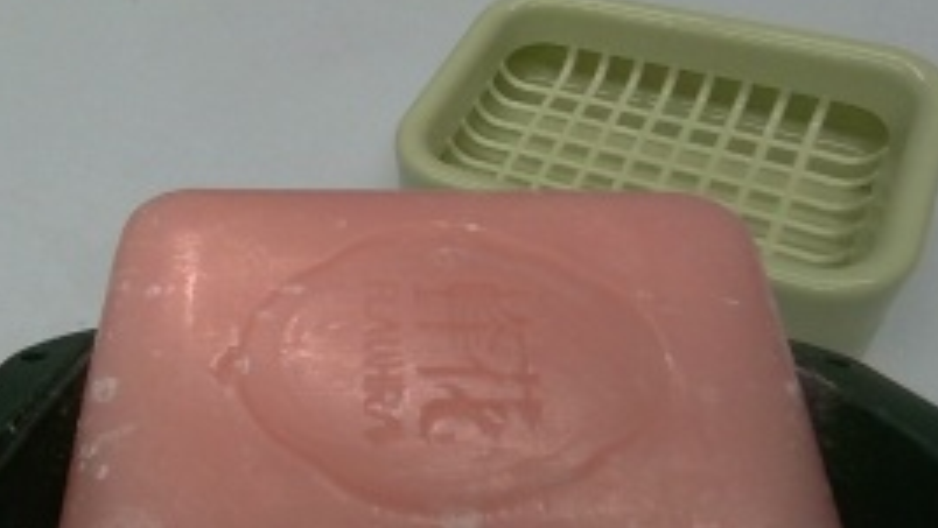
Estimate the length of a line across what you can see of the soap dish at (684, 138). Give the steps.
Actual span ≈ 12.4 cm
Edges: (462, 42), (928, 225)
Apparent span = √((928 - 462)² + (225 - 42)²) = 501 px
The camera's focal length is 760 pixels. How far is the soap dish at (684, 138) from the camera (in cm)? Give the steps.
Depth = focal length · actual span / apparent span = 760 · 12.4 / 501 = 18.8 cm
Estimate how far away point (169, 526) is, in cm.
6.9
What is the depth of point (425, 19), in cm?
27.8
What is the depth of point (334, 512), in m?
0.07
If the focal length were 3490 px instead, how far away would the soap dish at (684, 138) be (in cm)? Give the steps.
Depth = focal length · actual span / apparent span = 3490 · 12.4 / 501 = 86.4 cm
